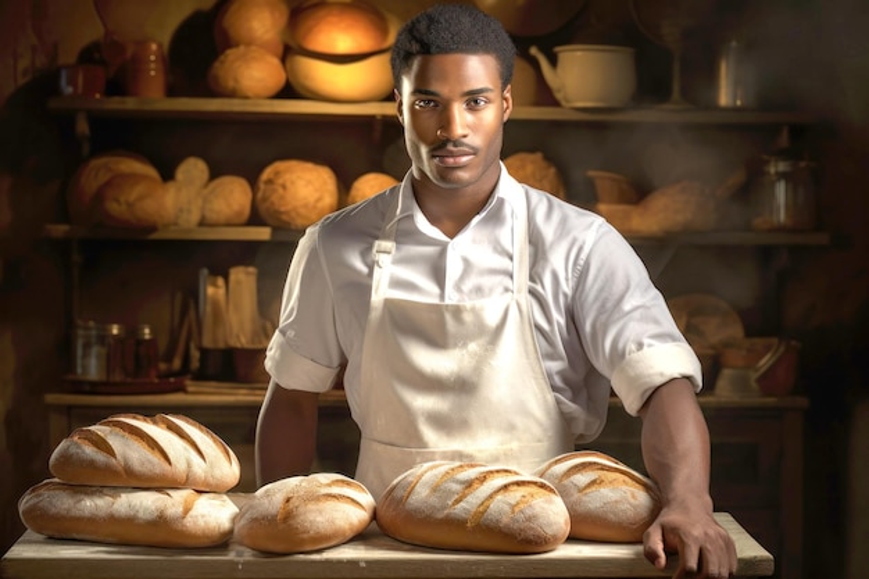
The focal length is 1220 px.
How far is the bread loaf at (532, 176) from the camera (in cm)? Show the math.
Edges: (503, 161), (564, 187)
True size ~ 19.2 cm
Size in pixels = sqrt((564 - 503)**2 + (187 - 161)**2) = 66 px
Distance from the camera = focal length * true size / size in pixels = 1220 * 19.2 / 66 = 354.9 cm
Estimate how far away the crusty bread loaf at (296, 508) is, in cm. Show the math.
Edges: (234, 524), (375, 502)
True size ~ 16.7 cm
Size in pixels = sqrt((375 - 234)**2 + (524 - 502)**2) = 143 px
Distance from the camera = focal length * true size / size in pixels = 1220 * 16.7 / 143 = 142.5 cm
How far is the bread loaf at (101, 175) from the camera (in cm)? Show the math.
Edges: (70, 217), (154, 167)
True size ~ 28.6 cm
Size in pixels = sqrt((154 - 70)**2 + (217 - 167)**2) = 98 px
Distance from the camera = focal length * true size / size in pixels = 1220 * 28.6 / 98 = 356.0 cm
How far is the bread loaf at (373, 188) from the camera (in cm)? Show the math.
Edges: (347, 203), (396, 179)
True size ~ 15.9 cm
Size in pixels = sqrt((396 - 347)**2 + (203 - 179)**2) = 55 px
Distance from the camera = focal length * true size / size in pixels = 1220 * 15.9 / 55 = 352.7 cm
